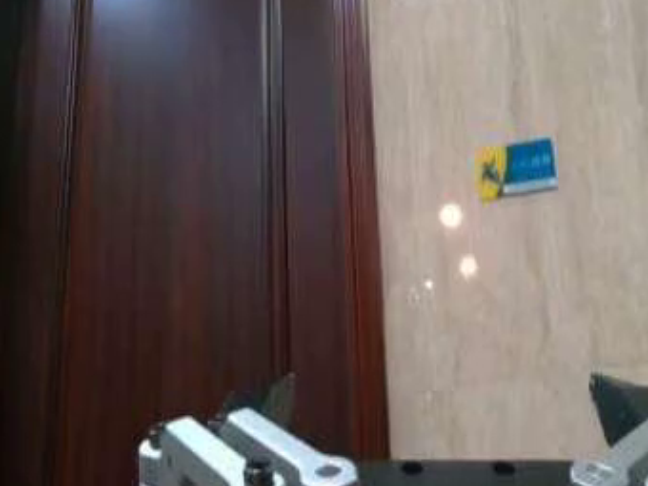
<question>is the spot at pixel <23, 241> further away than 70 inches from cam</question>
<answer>no</answer>
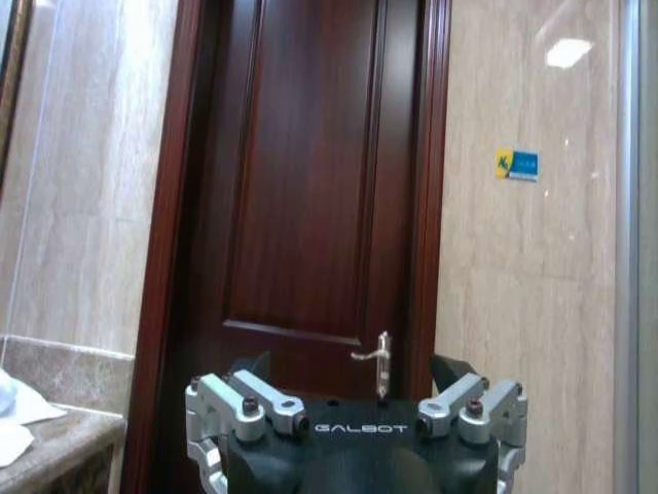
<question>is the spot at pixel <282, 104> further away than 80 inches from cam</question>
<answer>no</answer>
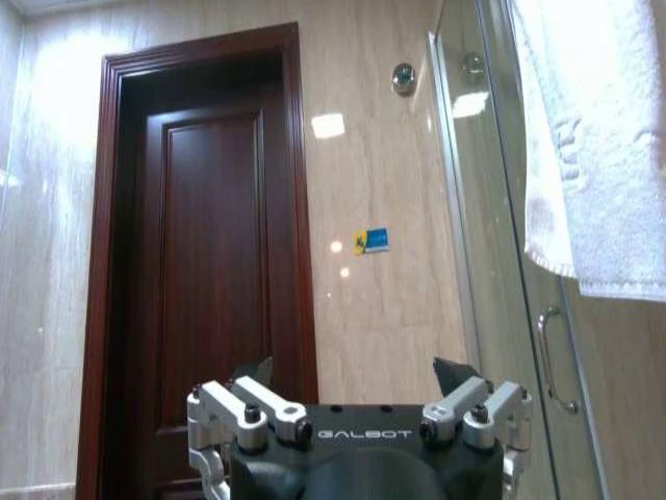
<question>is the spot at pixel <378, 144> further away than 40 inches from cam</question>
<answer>yes</answer>
